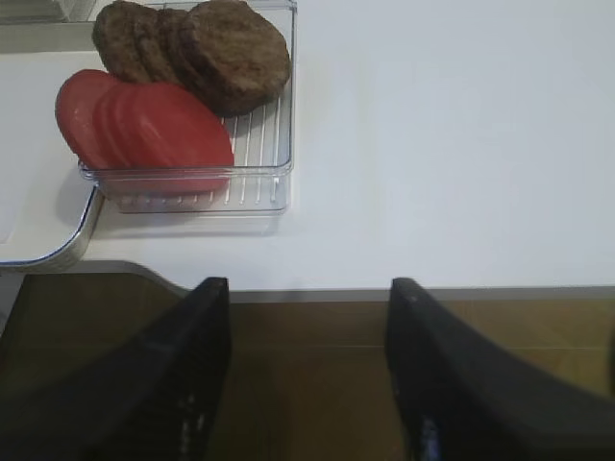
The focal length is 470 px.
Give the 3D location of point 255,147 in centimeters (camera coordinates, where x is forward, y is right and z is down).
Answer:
(36.5, -4.3, -5.3)

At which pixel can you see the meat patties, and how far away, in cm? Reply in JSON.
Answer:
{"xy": [236, 57], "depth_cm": 35.7}

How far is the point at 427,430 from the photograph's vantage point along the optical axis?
0.09 meters

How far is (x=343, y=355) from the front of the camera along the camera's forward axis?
3.496 feet

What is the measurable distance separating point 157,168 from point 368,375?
0.87 metres

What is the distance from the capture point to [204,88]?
1.136 ft

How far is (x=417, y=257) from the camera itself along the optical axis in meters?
0.30

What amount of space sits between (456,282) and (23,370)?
1.13 meters

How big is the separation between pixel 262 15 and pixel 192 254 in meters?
0.21

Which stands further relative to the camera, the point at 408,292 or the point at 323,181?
the point at 323,181

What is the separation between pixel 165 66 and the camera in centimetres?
34.7

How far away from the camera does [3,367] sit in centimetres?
109.4

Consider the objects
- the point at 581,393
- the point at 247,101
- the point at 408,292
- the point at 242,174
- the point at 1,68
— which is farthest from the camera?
the point at 1,68

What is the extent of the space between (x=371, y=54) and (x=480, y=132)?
0.420 ft

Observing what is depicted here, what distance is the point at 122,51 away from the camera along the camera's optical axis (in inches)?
13.31

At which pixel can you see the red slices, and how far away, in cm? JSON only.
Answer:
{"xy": [163, 130], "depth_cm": 29.7}

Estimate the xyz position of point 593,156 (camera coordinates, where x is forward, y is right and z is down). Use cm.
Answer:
(35.1, 21.0, -4.4)

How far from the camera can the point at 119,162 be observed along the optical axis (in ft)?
0.95
